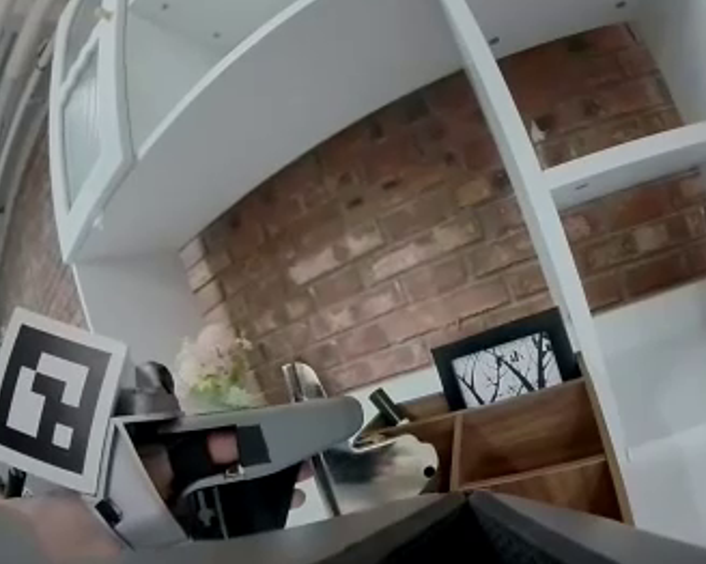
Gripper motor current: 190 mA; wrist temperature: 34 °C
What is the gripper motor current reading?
190 mA
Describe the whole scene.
The camera is tilted, looking at white shelves with a brick wall behind them. A framed picture of bare tree branches sits by a wooden box with compartments, and pale flowers stand further left. In the foreground there is gripper hardware with a black and white square marker, a hand partly in view, and a shiny metal object.
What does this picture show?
It shows a tilted view of a white shelving unit against a brick wall, with a gripper, a framed picture, flowers and a wooden box with compartments.
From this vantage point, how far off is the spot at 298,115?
~47.8 cm
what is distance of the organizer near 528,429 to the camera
~18.6 cm
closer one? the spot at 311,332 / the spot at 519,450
the spot at 519,450
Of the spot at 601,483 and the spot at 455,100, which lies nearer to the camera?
the spot at 601,483
